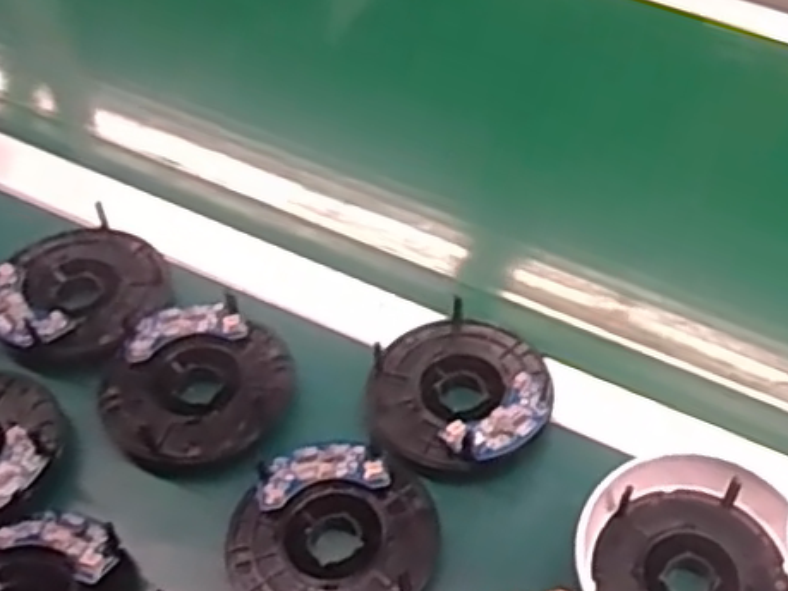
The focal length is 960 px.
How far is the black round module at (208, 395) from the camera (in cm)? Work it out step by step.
Edges: (98, 387), (295, 387)
Actual size ≈ 10.9 cm
Apparent size = 295 - 98 = 197 px
Depth = focal length × actual size / apparent size = 960 × 10.9 / 197 = 53.1 cm
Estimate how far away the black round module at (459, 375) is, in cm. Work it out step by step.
Edges: (365, 387), (553, 386)
Actual size ≈ 10.5 cm
Apparent size = √((553 - 365)² + (387 - 386)²) = 188 px
Depth = focal length × actual size / apparent size = 960 × 10.5 / 188 = 53.6 cm
